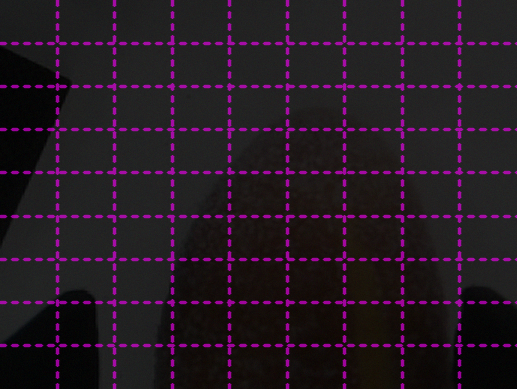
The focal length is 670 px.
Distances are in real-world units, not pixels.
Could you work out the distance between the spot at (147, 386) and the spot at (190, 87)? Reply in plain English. Around 8.7 centimeters, point to point.
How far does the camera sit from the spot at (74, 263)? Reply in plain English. It's roughly 20.4 centimeters from the lens.
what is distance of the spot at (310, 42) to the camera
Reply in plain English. Looks like 19.0 centimeters.
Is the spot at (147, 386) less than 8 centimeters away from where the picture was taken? No.
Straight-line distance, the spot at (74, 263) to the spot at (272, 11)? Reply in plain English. My estimate is 9.5 centimeters.
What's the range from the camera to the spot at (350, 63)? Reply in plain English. Approximately 18.7 centimeters.
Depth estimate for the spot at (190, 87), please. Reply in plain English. 19.9 centimeters from the camera.
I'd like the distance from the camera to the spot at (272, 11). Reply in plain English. The depth is 19.4 centimeters.
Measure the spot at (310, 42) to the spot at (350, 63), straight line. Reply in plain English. About 1.4 centimeters.
